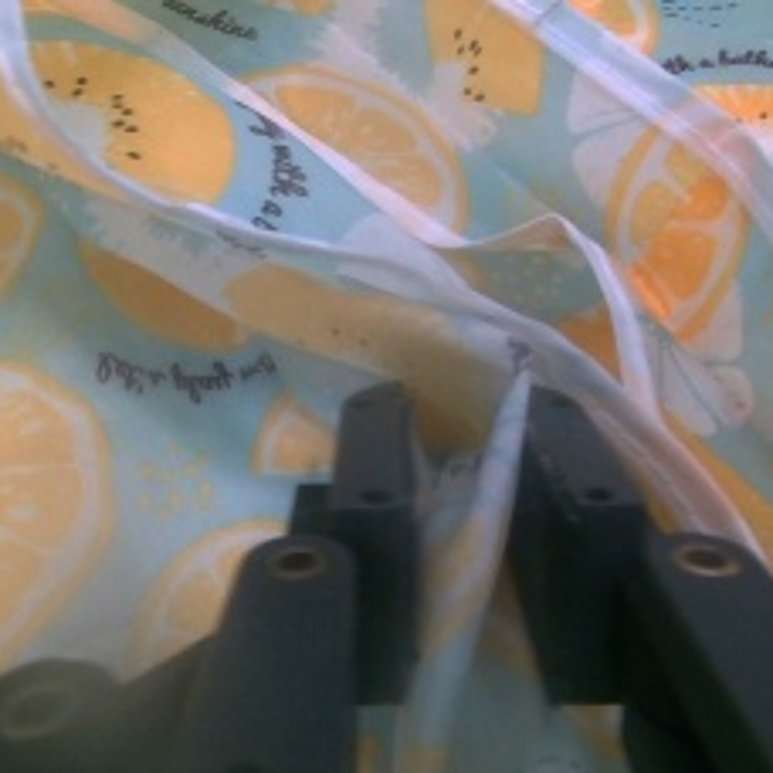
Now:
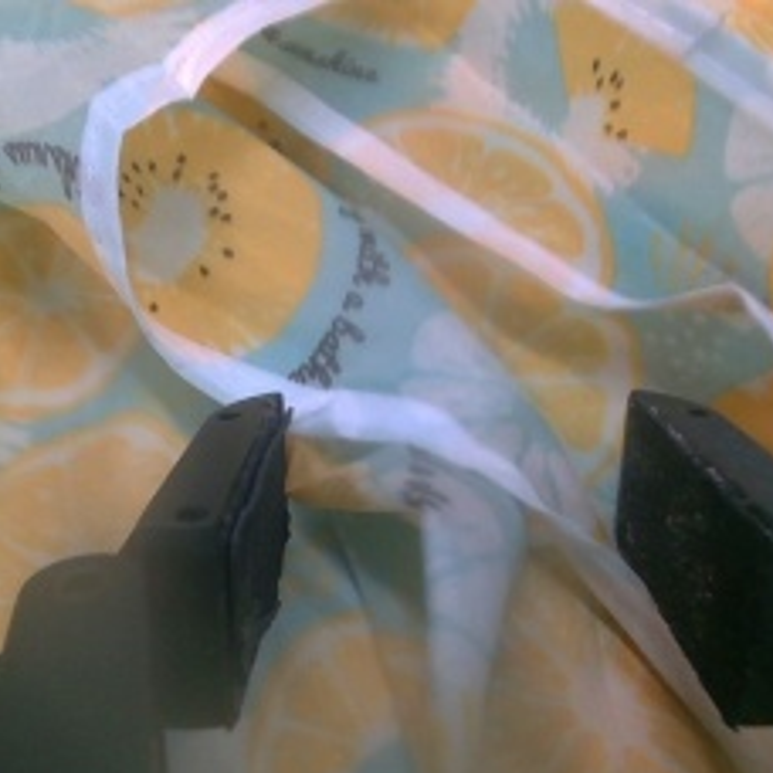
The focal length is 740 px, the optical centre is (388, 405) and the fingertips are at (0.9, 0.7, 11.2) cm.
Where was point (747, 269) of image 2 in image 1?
[587, 216]
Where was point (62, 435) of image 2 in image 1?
out of view
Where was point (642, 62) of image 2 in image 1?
[497, 31]
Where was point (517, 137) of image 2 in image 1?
[385, 98]
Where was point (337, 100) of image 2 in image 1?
[216, 55]
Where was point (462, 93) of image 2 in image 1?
[335, 55]
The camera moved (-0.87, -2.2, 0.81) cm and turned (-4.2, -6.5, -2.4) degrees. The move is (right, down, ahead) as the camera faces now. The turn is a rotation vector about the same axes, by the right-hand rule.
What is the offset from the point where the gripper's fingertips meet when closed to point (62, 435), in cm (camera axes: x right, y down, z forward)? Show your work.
In image 1: out of view, so can't triangulate
Estimated depth ≈ 11.7 cm
Right of the camera = (x − centre x) × depth ÷ focal length = (62 − 388) × 11.7 ÷ 740 = -5.2 cm
Down from the camera = (y − centre y) × depth ÷ focal length = (435 − 405) × 11.7 ÷ 740 = 0.5 cm
Offset = (right, down, depth) − fingertips = (-5.2, 0.5, 11.7) − (0.9, 0.7, 11.2) = (-6.1, -0.2, 0.5) cm
Between the fingers? no
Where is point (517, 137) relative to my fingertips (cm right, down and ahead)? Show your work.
In image 1: (385, 98)
Lens distortion: small
With the camera's turn undone = (385, 98) rotated by (4.2, 6.5, 2.4) degrees = (485, 32)
Parallax in y = 32 − 137 = -105 px
Pixels from centre = 32 − 405 = -373 px
Depth = (focal length × move down − pixels from centre × move ahead) ÷ parallax = (740 × (-2.2) − (-373) × 0.81) ÷ (-105) = (-1628 − (-302.13)) ÷ (-105) = -1325.87 ÷ (-105) = 12.6 cm
Right of the camera = (x − centre x) × depth ÷ focal length = (517 − 388) × 12.6 ÷ 740 = 2.2 cm
Down from the camera = (y − centre y) × depth ÷ focal length = (137 − 405) × 12.6 ÷ 740 = -4.6 cm
Offset = (right, down, depth) − fingertips = (2.2, -4.6, 12.6) − (0.9, 0.7, 11.2) = (1.3, -5.3, 1.4) cm
Between the fingers? no
